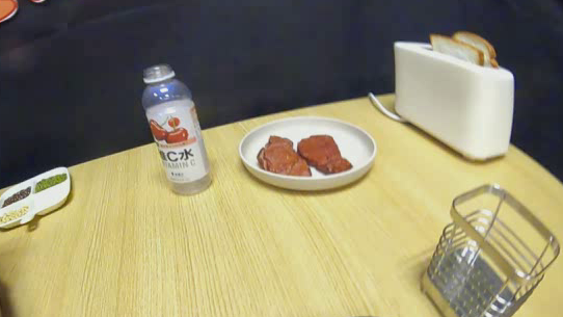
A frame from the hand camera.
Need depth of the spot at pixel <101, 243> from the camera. 0.363 m from the camera.
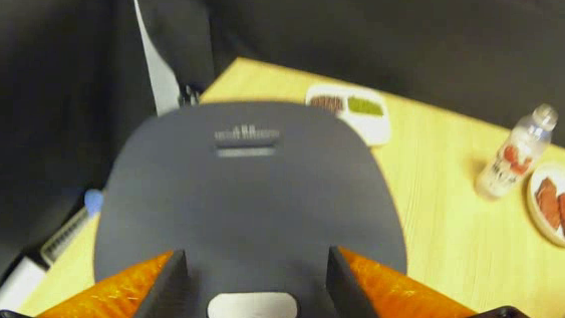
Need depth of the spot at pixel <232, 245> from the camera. 0.196 m from the camera.
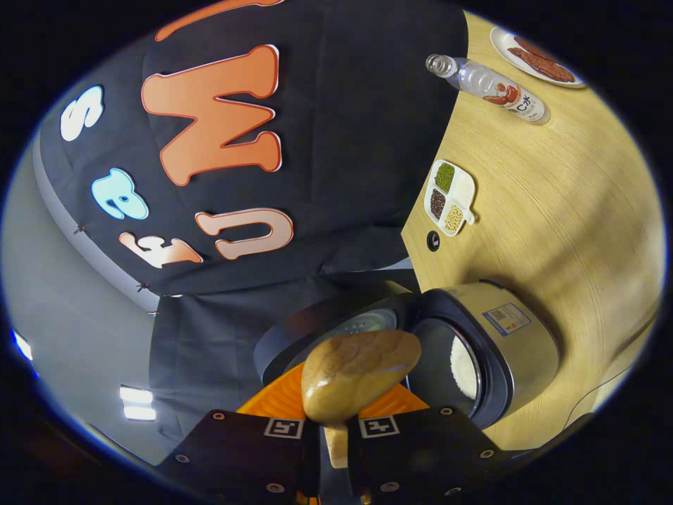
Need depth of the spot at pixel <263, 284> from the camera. 0.970 m from the camera.
